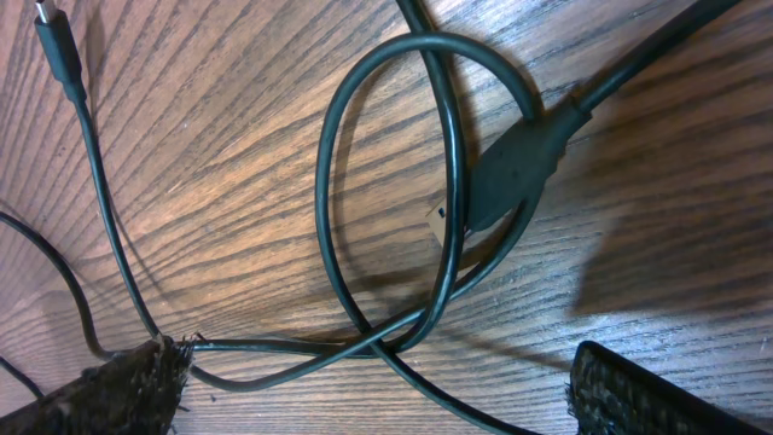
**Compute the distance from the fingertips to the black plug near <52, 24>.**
approximately 15.8 centimetres

